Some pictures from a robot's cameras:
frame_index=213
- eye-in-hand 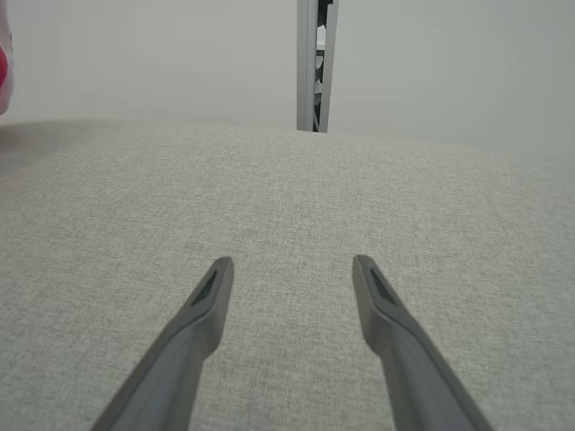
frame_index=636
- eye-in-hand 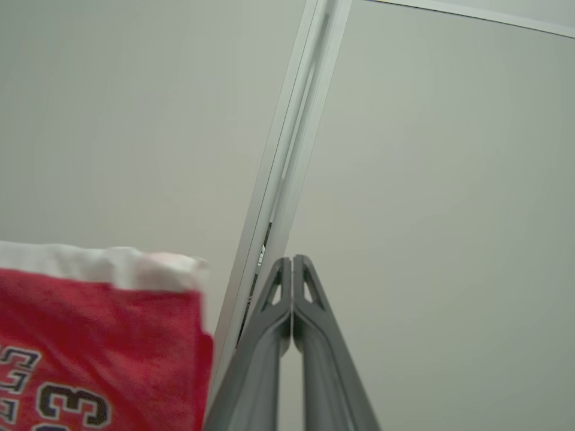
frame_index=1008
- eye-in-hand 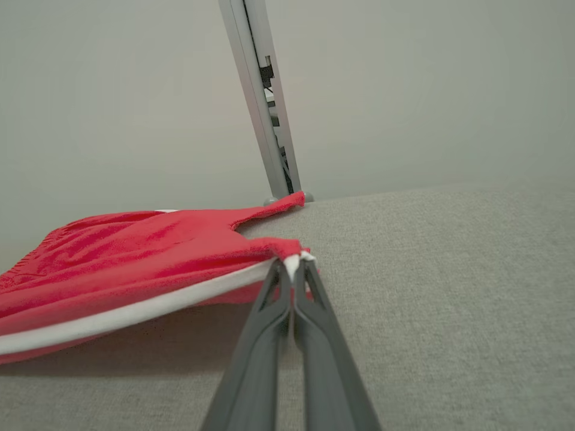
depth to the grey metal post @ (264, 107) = 53.2 cm
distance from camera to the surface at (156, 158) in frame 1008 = 59.7 cm
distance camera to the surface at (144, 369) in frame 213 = 6.2 cm
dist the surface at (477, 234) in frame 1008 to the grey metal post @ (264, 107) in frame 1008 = 41.0 cm
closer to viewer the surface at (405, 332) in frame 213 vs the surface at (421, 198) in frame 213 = the surface at (405, 332) in frame 213
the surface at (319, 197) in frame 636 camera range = 44.8 cm
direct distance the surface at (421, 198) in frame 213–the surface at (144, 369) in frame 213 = 21.4 cm
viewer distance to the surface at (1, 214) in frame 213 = 20.4 cm
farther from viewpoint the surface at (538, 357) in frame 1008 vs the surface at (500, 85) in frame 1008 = the surface at (500, 85) in frame 1008
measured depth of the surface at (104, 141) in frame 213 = 29.7 cm
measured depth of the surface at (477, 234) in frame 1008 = 24.1 cm
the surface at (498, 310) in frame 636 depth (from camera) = 40.4 cm
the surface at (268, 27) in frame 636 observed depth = 47.6 cm
